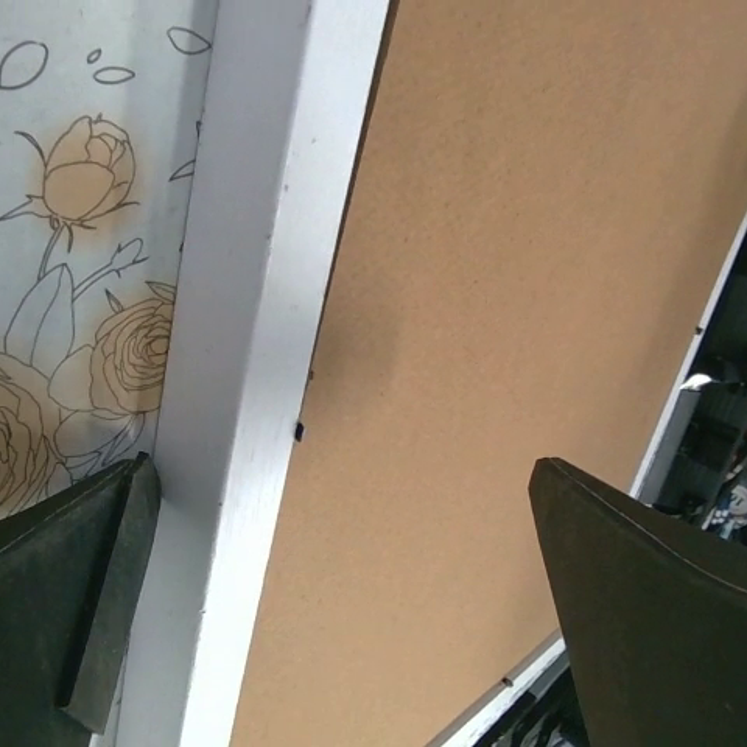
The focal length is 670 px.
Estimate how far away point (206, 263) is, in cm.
13.3
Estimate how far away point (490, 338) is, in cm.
20.9
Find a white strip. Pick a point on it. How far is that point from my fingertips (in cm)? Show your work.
Where the fingertips would meet: pixel (342, 465), depth ≈ 14.9 cm
White strip: pixel (296, 50), depth ≈ 11.3 cm
Forward = object depth - fingertip depth = 11.3 - 14.9 = -3.6 cm
Right of the fingertips ≈ -0.7 cm
Down from the fingertips ≈ -7.5 cm
Straight-line distance = sqrt(forward^2 + right^2 + down^2) = sqrt((-3.6)^2 + (-0.7)^2 + (-7.5)^2) = 8.3 cm
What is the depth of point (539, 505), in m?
0.14
